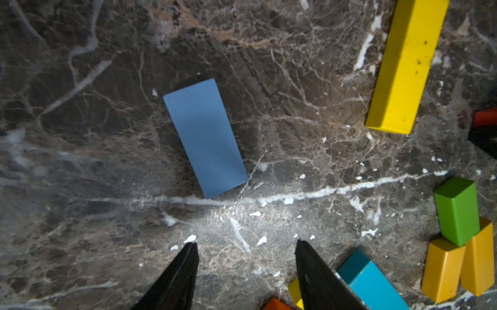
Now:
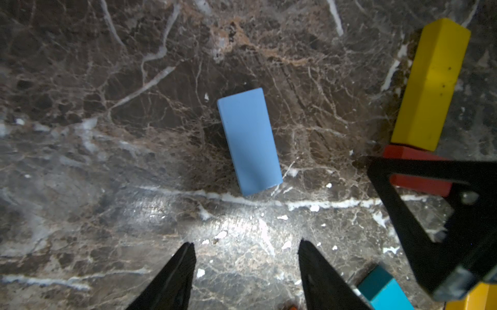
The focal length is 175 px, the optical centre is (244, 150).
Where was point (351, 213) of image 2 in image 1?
[327, 201]
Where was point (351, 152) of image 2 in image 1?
[324, 139]
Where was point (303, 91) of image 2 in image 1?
[267, 78]
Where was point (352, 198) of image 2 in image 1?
[327, 187]
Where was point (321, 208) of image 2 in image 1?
[295, 200]
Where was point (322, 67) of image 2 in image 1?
[286, 48]
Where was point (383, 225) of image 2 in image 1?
[360, 209]
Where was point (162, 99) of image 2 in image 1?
[102, 100]
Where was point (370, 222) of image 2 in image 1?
[347, 208]
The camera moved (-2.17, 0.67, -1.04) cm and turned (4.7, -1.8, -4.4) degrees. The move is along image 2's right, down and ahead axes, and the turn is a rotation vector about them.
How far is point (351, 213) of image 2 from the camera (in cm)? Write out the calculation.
In image 1: (327, 201)
Lens distortion: small
Without the rotation = (327, 201) rotated by (-4.7, 1.8, 4.4) degrees = (332, 225)
Disparity in x = 332 - 351 = -19 px
Pixels from centre = 332 - 244 = 88 px
Depth = (focal length * move right - pixels from centre * move ahead) / disparity = (175 * (-2.17) - 88 * (-1.04)) / (-19) = (-379.75 - (-91.52)) / (-19) = -288.23 / (-19) = 15.2 cm
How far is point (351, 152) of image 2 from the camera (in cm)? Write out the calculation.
In image 1: (324, 139)
Lens distortion: small
Without the rotation = (324, 139) rotated by (-4.7, 1.8, 4.4) degrees = (331, 160)
Disparity in x = 331 - 351 = -20 px
Pixels from centre = 331 - 244 = 87 px
Depth = (focal length * move right - pixels from centre * move ahead) / disparity = (175 * (-2.17) - 87 * (-1.04)) / (-20) = (-379.75 - (-90.48)) / (-20) = -289.27 / (-20) = 14.5 cm
